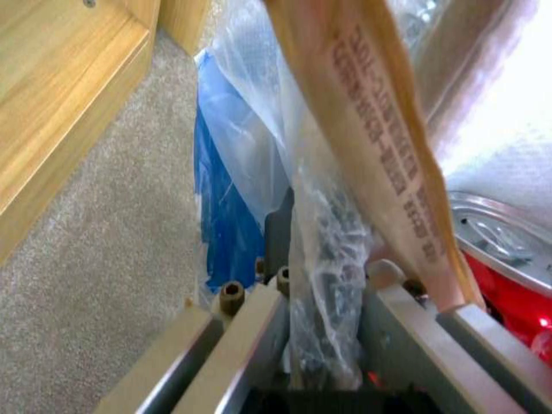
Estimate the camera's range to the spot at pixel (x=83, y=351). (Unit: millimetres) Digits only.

356

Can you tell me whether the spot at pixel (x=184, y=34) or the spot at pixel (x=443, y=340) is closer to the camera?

spot at pixel (x=443, y=340)

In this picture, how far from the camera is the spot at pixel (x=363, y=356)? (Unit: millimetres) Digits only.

95

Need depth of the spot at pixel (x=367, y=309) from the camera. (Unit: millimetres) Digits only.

93

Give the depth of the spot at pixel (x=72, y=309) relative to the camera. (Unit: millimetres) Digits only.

363

